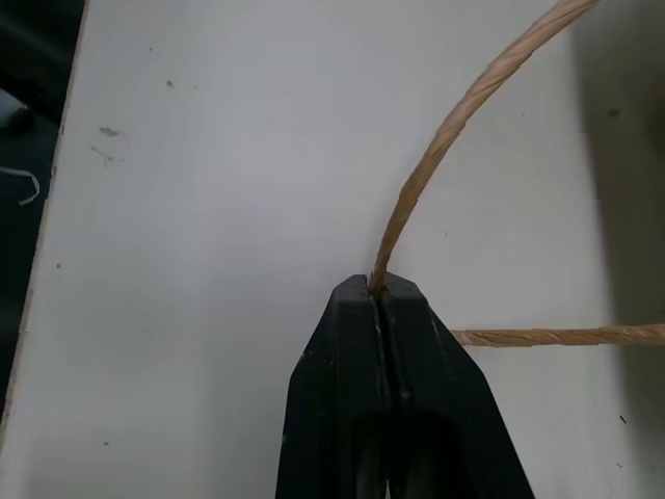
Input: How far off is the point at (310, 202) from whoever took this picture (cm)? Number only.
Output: 11.0
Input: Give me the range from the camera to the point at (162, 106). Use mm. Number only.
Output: 114
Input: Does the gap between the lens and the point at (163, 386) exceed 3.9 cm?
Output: yes
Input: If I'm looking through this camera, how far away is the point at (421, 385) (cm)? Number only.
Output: 6.2
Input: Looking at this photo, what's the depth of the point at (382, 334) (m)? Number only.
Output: 0.073
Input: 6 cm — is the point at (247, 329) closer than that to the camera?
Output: no
